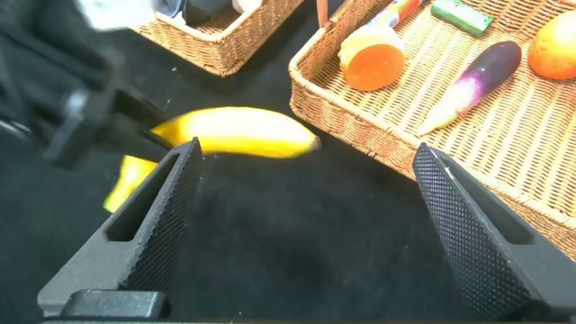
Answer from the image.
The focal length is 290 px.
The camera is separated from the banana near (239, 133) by 9.2 inches.
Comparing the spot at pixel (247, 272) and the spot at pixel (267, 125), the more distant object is the spot at pixel (247, 272).
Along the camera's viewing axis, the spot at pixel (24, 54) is 6.9 inches out.
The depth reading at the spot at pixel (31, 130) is 7.4 inches.
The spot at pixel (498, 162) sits 13.4 inches from the camera.
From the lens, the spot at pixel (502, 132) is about 14.0 inches away.
